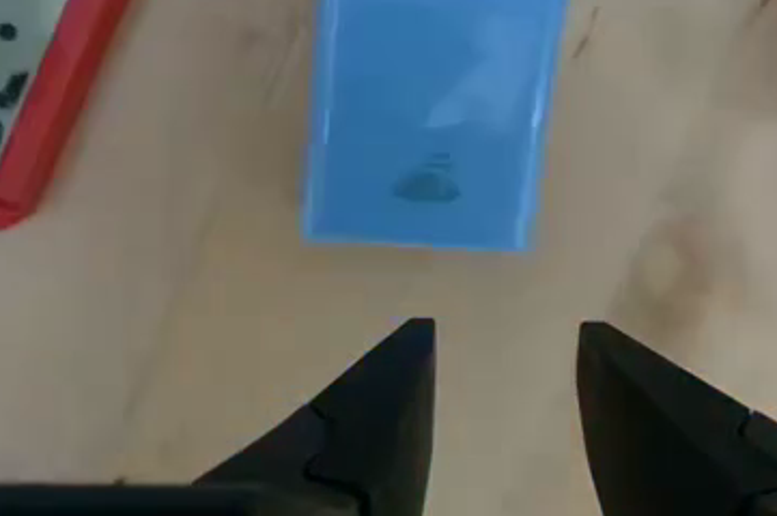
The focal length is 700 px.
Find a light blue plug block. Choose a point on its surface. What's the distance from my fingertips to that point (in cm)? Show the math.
Where the fingertips would meet: pixel (503, 350), depth ≈ 11.0 cm
Light blue plug block: pixel (444, 9), depth ≈ 12.2 cm
Ahead = object depth - fingertip depth = 12.2 - 11.0 = 1.2 cm
Right of the fingertips ≈ -0.9 cm
Down from the fingertips ≈ -5.7 cm
Total distance = √(ahead² + right² + down²) = √(1.2² + (-0.9)² + (-5.7)²) = 5.9 cm
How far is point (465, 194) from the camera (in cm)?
12.9
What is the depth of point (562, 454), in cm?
18.0
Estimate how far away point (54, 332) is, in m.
0.15
